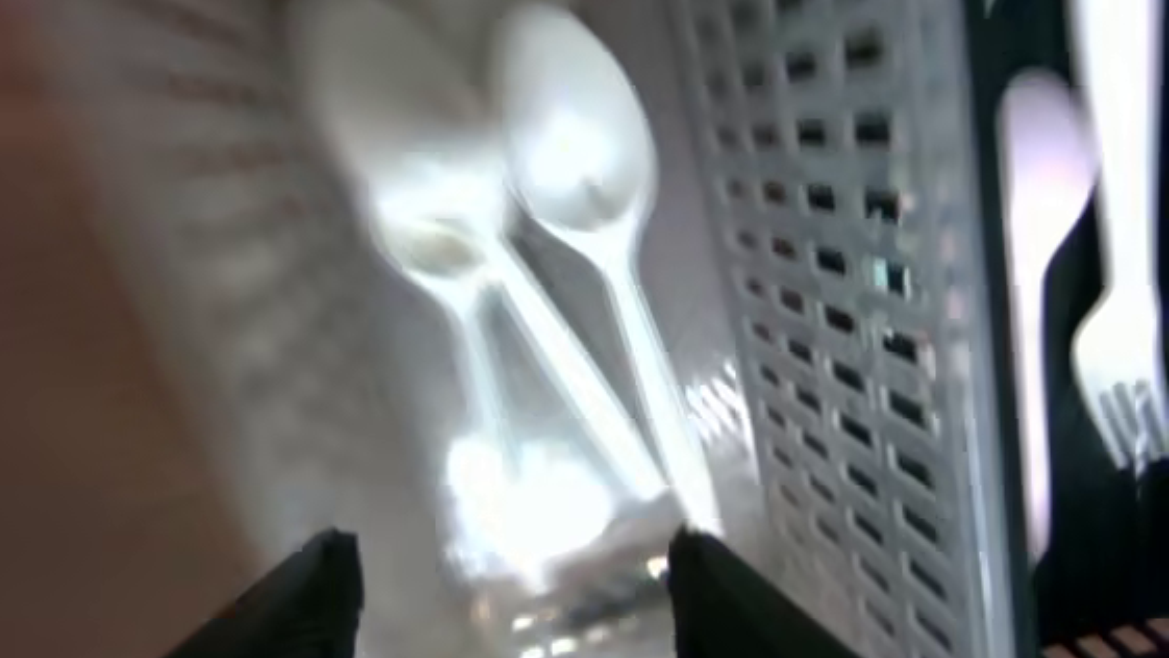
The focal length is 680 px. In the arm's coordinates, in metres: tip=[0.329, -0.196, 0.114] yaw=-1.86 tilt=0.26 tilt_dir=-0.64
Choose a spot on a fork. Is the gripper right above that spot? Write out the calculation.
Fork: pixel (1124, 132)
Going straight down, the gripper lands at: (469, 352)
Offset right in the picture ≈ 0.201 m
Offset up in the picture ≈ 0.069 m
Picture right, in the arm's axes = (cos(yaw), sin(yaw)) = (cos(-1.86), sin(-1.86)) = (-0.285, -0.958)
Picture up, in the arm's axes = (-sin(yaw), cos(yaw)) = (0.958, -0.285)
Move = offset right · picture right + offset up · picture up = 0.201 · (-0.285, -0.958) + 0.069 · (0.958, -0.285) = (0.009, -0.212) m
New position = tip + move = (0.329, -0.196) + (0.009, -0.212) = (0.338, -0.408) m
Distance to move = √(0.009² + (-0.212)²) = 0.212 m
Lined up (within 0.02 m)? 0.212 ≥ 0.02, so no
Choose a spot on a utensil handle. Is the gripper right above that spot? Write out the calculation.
Utensil handle: pixel (565, 359)
Going straight down, the gripper lands at: (469, 352)
Offset right in the picture ≈ 0.031 m
Offset up in the picture ≈ -0.003 m
Picture right, in the arm's axes = (cos(yaw), sin(yaw)) = (cos(-1.86), sin(-1.86)) = (-0.285, -0.958)
Picture up, in the arm's axes = (-sin(yaw), cos(yaw)) = (0.958, -0.285)
Move = offset right · picture right + offset up · picture up = 0.031 · (-0.285, -0.958) + (-0.003) · (0.958, -0.285) = (-0.012, -0.029) m
New position = tip + move = (0.329, -0.196) + (-0.012, -0.029) = (0.317, -0.225) m
Distance to move = √((-0.012)² + (-0.029)²) = 0.031 m
Lined up (within 0.02 m)? 0.031 ≥ 0.02, so no
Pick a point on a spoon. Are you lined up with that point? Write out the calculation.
Spoon: pixel (569, 107)
Going straight down, the gripper lands at: (469, 352)
Offset right in the picture ≈ 0.029 m
Offset up in the picture ≈ 0.073 m
Picture right, in the arm's axes = (cos(yaw), sin(yaw)) = (cos(-1.86), sin(-1.86)) = (-0.285, -0.958)
Picture up, in the arm's axes = (-sin(yaw), cos(yaw)) = (0.958, -0.285)
Move = offset right · picture right + offset up · picture up = 0.029 · (-0.285, -0.958) + 0.073 · (0.958, -0.285) = (0.062, -0.049) m
New position = tip + move = (0.329, -0.196) + (0.062, -0.049) = (0.391, -0.245) m
Distance to move = √(0.062² + (-0.049)²) = 0.079 m
Lined up (within 0.02 m)? 0.079 ≥ 0.02, so no
